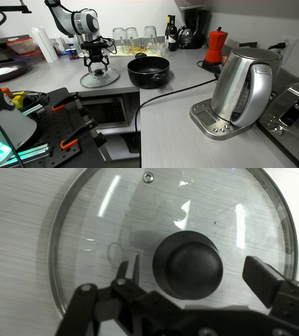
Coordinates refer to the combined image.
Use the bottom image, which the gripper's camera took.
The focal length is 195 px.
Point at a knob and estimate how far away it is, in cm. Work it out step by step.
Position in the image: (193, 269)
Endpoints: (152, 265), (222, 265)
Size in pixels = 222 - 152 = 70 px
Physical size ≈ 6.0 cm
Depth = focal length × physical size / size in pixels = 195 × 6.0 / 70 = 16.7 cm
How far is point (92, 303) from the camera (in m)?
0.097
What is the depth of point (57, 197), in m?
0.198
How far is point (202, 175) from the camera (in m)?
0.208
